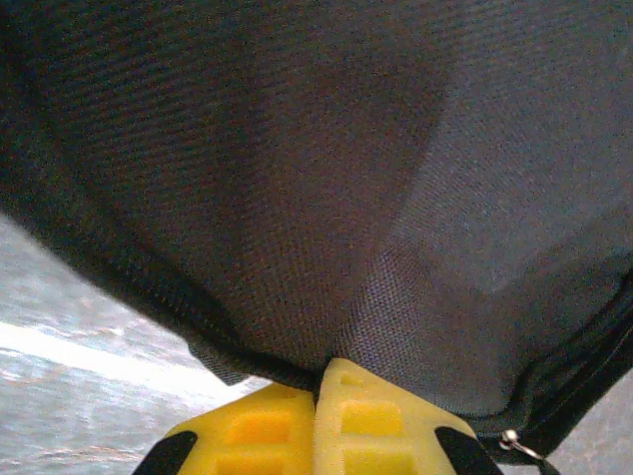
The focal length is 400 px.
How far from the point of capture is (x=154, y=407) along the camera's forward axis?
181 millimetres

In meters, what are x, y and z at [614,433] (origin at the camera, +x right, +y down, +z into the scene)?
(0.324, 0.213, 0.429)

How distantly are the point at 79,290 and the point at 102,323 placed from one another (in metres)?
0.017

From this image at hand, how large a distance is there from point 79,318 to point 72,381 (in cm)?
2.8

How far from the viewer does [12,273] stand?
0.144 metres

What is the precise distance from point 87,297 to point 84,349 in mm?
23

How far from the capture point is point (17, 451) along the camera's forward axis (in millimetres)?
157

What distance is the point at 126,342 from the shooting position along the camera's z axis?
16.9 cm

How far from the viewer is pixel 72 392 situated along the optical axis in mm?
162

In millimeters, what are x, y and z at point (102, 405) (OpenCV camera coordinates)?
(-93, 73, 169)

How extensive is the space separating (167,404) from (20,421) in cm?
5.7

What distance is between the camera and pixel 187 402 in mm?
188

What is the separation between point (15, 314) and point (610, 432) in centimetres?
54.3

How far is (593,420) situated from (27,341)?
0.486m

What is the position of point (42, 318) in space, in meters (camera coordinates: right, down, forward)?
(-0.108, 0.032, 0.152)

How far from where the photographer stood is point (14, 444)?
6.15 inches

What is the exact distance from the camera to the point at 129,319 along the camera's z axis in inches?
6.60

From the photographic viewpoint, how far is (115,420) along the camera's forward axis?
0.569 ft
